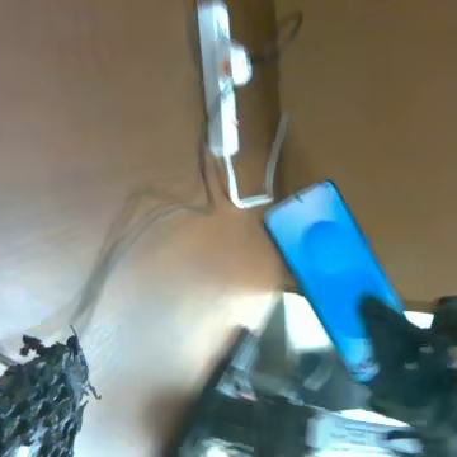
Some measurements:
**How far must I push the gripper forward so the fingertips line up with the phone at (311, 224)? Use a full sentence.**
Ignoring sideways offset, the phone at (311, 224) is ahead of the fingertips along the approach axis by 23.4 centimetres.

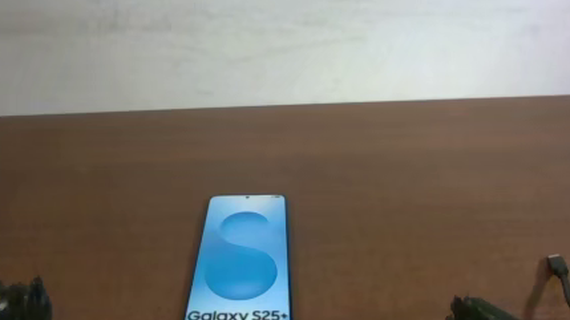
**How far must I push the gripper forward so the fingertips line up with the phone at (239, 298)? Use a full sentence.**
Ignoring sideways offset, the phone at (239, 298) is ahead of the fingertips along the approach axis by 17.1 centimetres.

